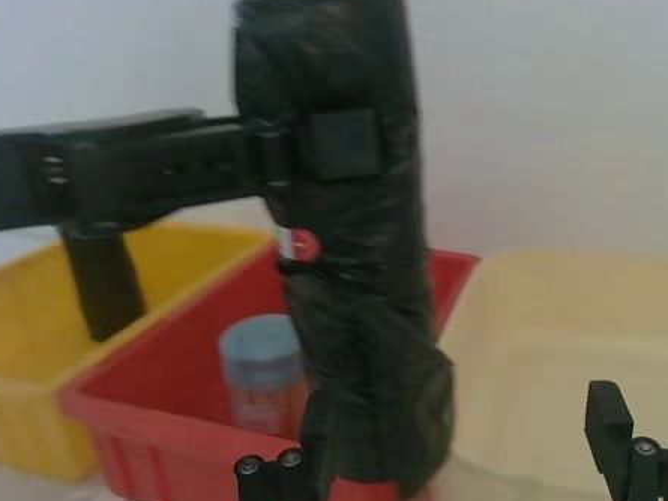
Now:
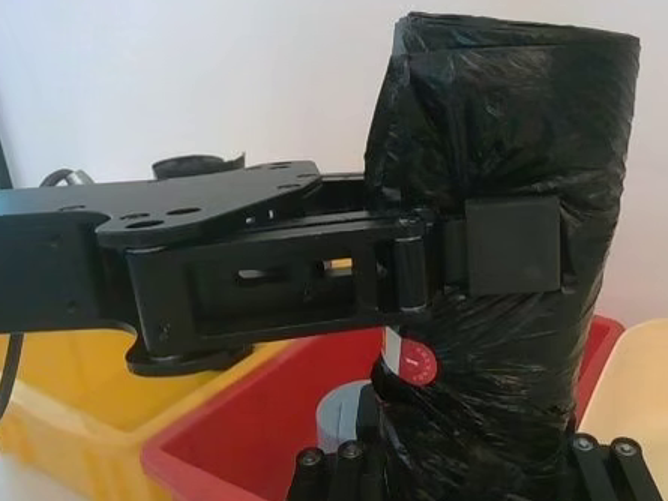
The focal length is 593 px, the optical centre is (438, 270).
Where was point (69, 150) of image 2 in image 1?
out of view
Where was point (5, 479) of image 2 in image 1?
out of view
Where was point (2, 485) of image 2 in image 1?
out of view
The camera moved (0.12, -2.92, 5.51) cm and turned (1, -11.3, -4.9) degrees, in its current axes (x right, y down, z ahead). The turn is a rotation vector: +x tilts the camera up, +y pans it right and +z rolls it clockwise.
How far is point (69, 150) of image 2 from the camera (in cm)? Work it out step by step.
Match in image 1: out of view, so can't triangulate
Estimated depth ~ 68.3 cm
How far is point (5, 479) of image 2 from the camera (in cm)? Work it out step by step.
Match in image 1: out of view, so can't triangulate
Estimated depth ~ 34.7 cm
